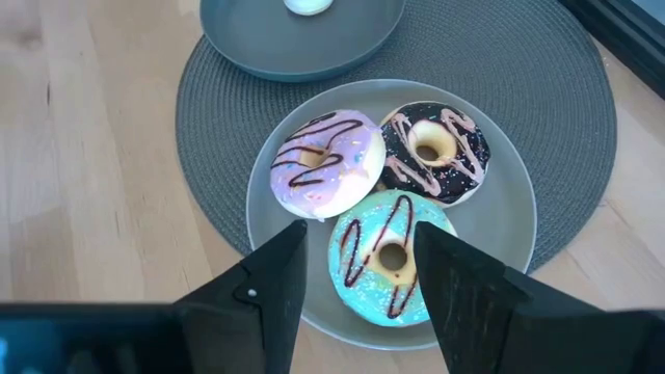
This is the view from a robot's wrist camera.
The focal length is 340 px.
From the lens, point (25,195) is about 283 mm away.
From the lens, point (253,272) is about 71 mm away.
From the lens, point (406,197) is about 209 mm away.
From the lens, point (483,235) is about 231 mm away.
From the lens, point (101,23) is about 361 mm away.
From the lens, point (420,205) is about 207 mm away.
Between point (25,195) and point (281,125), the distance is 227 mm.
